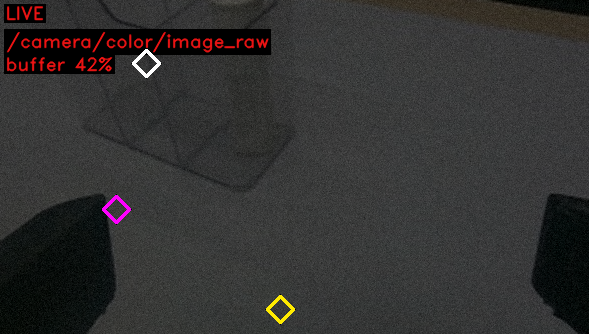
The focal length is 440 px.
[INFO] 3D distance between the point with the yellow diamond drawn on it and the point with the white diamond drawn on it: 12.3 cm
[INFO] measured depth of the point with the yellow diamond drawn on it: 18.0 cm
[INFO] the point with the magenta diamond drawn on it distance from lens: 22.1 cm
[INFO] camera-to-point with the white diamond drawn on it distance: 19.4 cm
